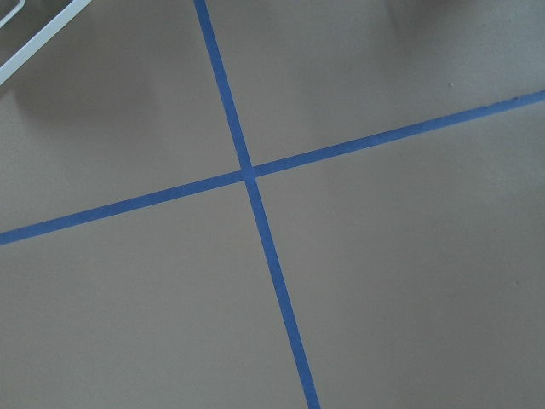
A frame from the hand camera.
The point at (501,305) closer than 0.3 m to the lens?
no
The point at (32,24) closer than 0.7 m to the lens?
yes
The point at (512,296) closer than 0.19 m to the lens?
no
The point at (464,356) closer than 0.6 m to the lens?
yes
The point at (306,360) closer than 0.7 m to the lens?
yes
